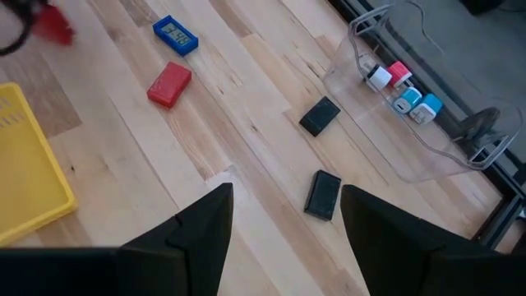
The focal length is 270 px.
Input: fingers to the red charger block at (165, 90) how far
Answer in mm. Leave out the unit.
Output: 308
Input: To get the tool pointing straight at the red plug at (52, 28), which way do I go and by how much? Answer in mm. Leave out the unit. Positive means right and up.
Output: -280, 82
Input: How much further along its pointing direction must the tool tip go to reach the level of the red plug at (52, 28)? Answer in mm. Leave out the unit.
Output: 275
